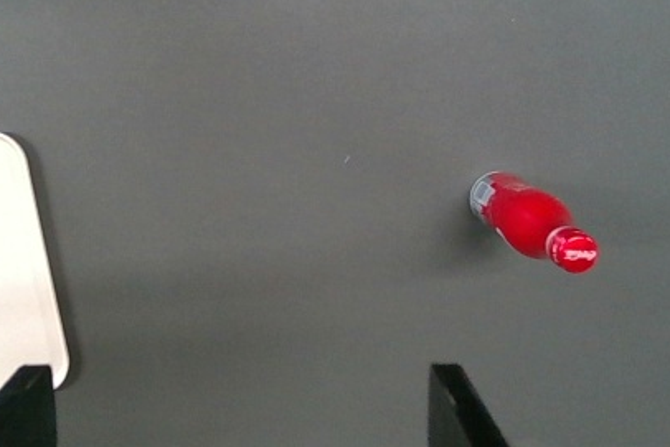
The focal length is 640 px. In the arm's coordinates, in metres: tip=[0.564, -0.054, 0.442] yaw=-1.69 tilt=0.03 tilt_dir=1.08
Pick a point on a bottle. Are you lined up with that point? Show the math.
Bottle: pixel (528, 218)
Where the gripper would land: (281, 158)
Error right in the picture ≈ 0.185 m
Error up in the picture ≈ -0.031 m
Picture right, in the arm's axes = (cos(yaw), sin(yaw)) = (cos(-1.69), sin(-1.69)) = (-0.119, -0.993)
Picture up, in the arm's axes = (-sin(yaw), cos(yaw)) = (0.993, -0.119)
Move = error right × picture right + error up × picture up = 0.185 × (-0.119, -0.993) + (-0.031) × (0.993, -0.119) = (-0.053, -0.180) m
Target = tip + move = (0.564, -0.054) + (-0.053, -0.180) = (0.511, -0.234) m
Length of the move = √((-0.053)² + (-0.180)²) = 0.188 m
Lined up (within 0.02 m)? 0.188 ≥ 0.02, so no
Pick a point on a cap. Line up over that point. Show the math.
Cap: pixel (570, 246)
Where the gripper would land: (281, 158)
Error right in the picture ≈ 0.194 m
Error up in the picture ≈ -0.040 m
Picture right, in the arm's axes = (cos(yaw), sin(yaw)) = (cos(-1.69), sin(-1.69)) = (-0.119, -0.993)
Picture up, in the arm's axes = (-sin(yaw), cos(yaw)) = (0.993, -0.119)
Move = error right × picture right + error up × picture up = 0.194 × (-0.119, -0.993) + (-0.040) × (0.993, -0.119) = (-0.063, -0.188) m
Target = tip + move = (0.564, -0.054) + (-0.063, -0.188) = (0.501, -0.242) m
Length of the move = √((-0.063)² + (-0.188)²) = 0.198 m
Lined up before the move (within 0.02 m)? 0.198 ≥ 0.02, so no
